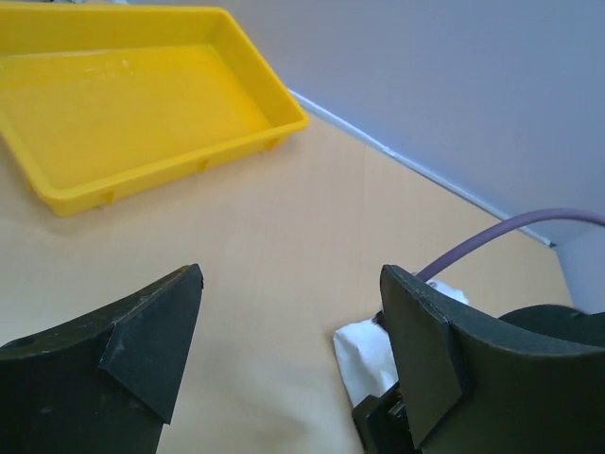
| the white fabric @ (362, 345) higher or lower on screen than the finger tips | lower |
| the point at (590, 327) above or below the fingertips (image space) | below |
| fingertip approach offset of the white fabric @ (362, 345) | 10 cm |
